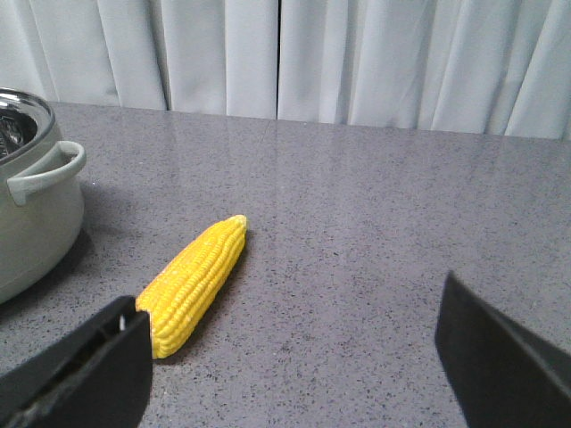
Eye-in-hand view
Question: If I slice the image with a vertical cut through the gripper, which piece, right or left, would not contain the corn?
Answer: right

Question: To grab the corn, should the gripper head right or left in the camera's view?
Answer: left

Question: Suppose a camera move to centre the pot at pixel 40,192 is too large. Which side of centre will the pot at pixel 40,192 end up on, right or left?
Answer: right

